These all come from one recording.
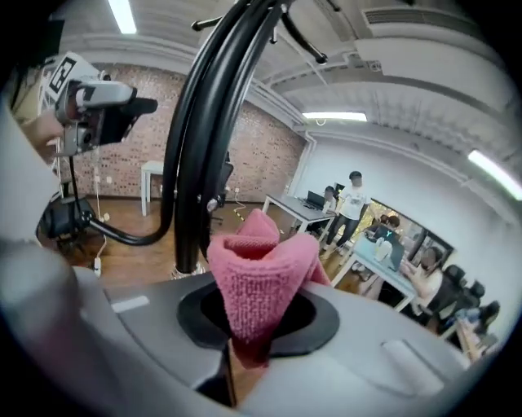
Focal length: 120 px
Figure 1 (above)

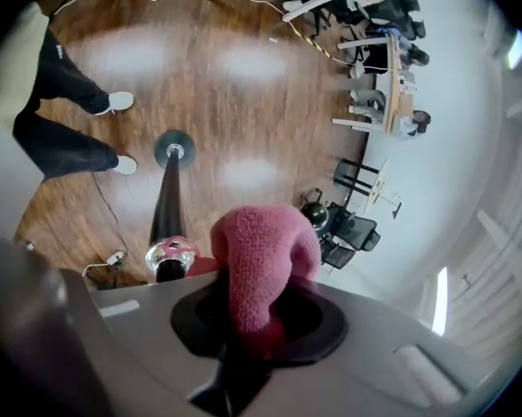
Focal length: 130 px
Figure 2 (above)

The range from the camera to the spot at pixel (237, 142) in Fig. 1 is 2.41 m.
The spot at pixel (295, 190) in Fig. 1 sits 3.83 m from the camera.
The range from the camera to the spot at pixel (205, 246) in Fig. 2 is 1.35 m.
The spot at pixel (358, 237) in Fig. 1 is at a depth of 1.23 m.
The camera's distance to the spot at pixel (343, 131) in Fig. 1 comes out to 2.11 m.
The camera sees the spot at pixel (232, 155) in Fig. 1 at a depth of 2.49 m.
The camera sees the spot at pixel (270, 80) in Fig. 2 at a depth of 0.84 m.
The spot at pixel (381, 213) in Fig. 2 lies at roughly 2.24 m from the camera.
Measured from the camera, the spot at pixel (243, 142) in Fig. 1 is 2.48 m away.
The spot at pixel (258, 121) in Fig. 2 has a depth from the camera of 0.99 m.
